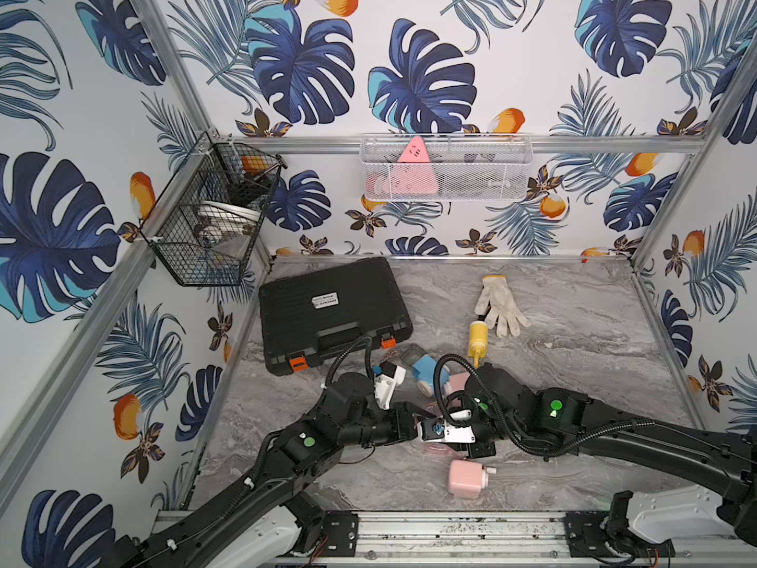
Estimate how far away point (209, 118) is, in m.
0.916
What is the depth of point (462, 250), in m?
1.267
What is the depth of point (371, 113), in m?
0.907
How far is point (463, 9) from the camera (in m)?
0.750
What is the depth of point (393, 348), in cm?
102.1
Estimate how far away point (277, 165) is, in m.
0.949
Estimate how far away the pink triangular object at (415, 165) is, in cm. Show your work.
Edges: (415, 136), (415, 194)
Actual size ≈ 13.2 cm
Apparent size = 194 − 136 = 58 px
Focal length ≈ 390 px
Depth = focal length × actual size / apparent size = 390 × 13.2 / 58 = 88.8 cm
